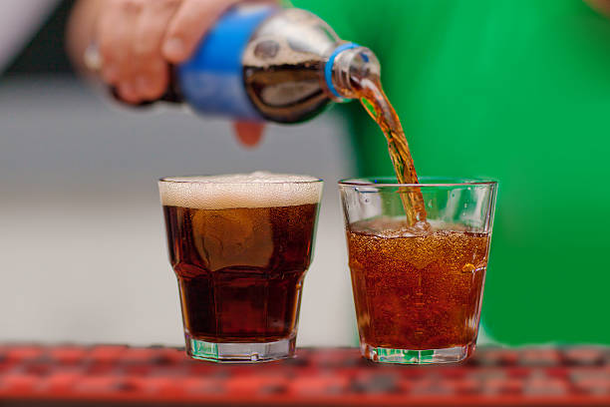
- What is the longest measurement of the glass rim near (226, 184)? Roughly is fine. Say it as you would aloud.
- seventy-nine millimetres
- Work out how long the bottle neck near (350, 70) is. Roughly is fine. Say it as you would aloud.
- thirty-one millimetres
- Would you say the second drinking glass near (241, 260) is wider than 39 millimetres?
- yep
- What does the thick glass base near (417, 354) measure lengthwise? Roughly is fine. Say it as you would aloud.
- fifty-three millimetres
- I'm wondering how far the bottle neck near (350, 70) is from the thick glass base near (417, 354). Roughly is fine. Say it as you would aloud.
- one hundred sixty-eight millimetres
